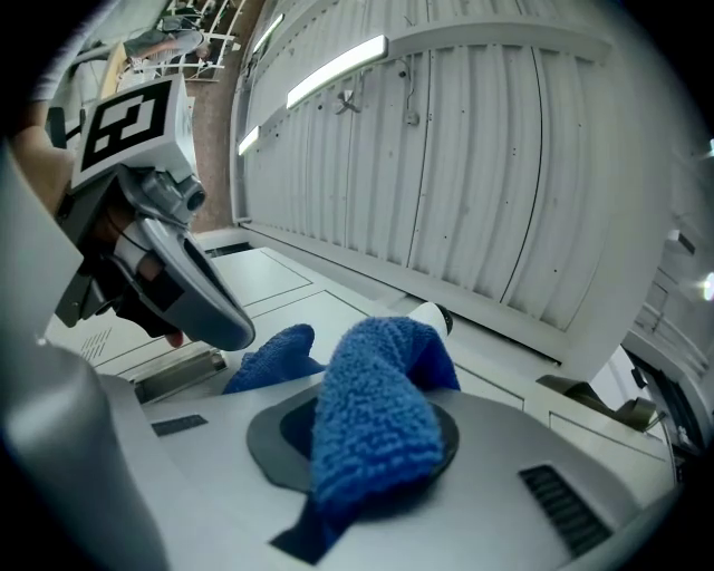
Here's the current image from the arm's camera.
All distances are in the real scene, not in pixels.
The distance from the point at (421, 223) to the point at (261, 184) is 3.295m.
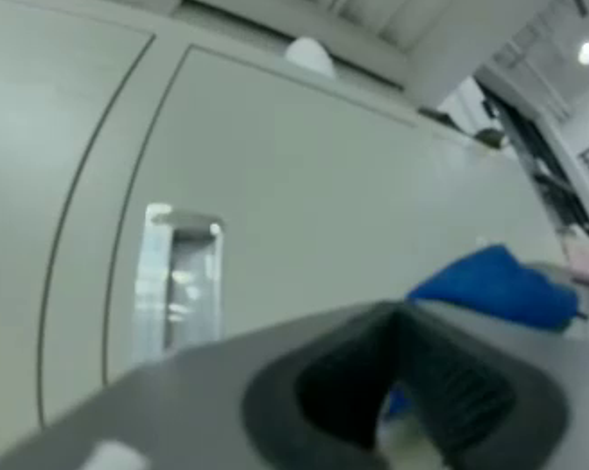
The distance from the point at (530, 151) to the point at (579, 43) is 2.588m.
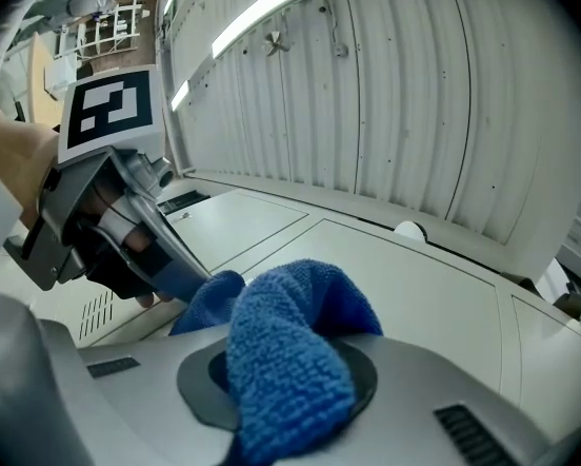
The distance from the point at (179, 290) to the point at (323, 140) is 1.513m.
